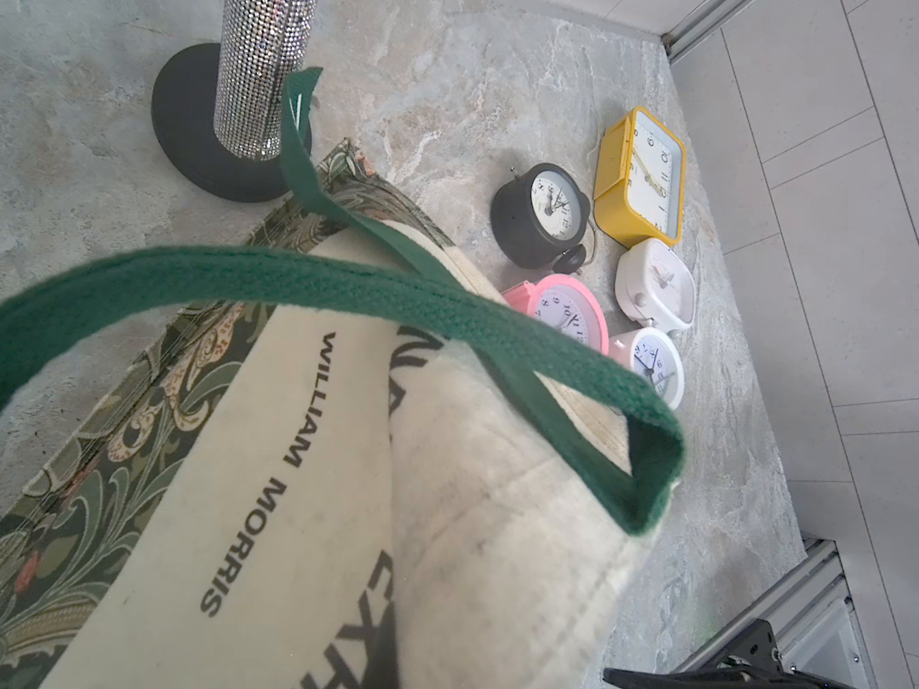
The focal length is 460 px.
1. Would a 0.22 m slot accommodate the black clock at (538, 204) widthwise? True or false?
true
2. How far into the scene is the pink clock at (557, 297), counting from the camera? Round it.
It's 44 cm away.
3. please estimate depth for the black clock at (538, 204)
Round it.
That's 45 cm.
